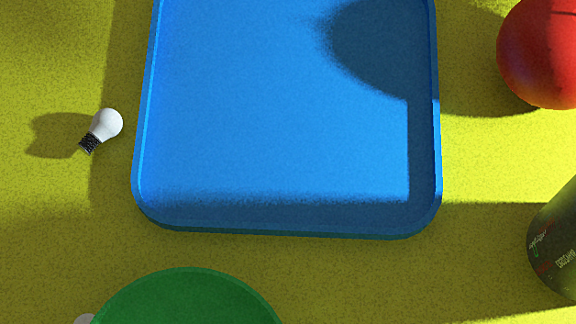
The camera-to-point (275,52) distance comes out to 536mm.
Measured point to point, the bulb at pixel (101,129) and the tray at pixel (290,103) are 129mm apart.
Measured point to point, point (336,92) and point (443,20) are 101mm apart.
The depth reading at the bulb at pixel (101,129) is 497mm.
